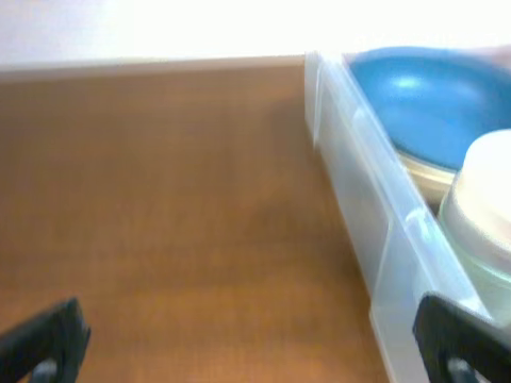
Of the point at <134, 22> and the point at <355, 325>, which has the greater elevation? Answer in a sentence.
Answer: The point at <134, 22> is higher.
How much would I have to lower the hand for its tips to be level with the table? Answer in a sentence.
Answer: The tips are 15.5cm up.
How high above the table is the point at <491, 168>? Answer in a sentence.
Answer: It's 13.1cm up.
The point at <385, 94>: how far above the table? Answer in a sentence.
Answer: It's 4.7cm up.
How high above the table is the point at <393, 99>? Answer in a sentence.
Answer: It's 4.1cm up.
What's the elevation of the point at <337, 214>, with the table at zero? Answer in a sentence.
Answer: Its height is 0.0cm.
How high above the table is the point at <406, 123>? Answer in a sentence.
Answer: It's 2.9cm up.
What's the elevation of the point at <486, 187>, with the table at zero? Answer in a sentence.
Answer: It's 12.9cm up.
